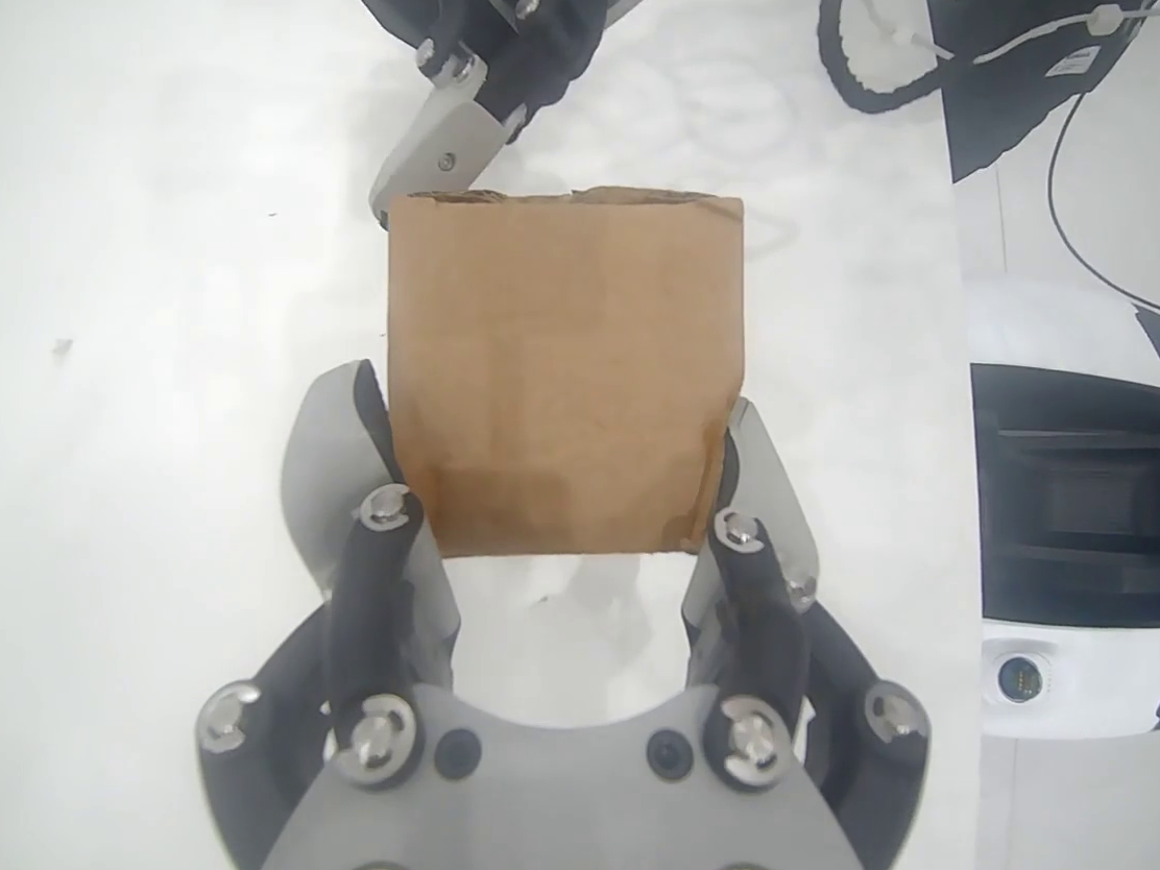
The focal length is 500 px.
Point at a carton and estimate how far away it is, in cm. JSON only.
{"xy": [564, 358], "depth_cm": 11.7}
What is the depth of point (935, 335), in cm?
23.9
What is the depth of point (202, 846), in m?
0.180
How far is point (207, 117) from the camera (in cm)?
23.0
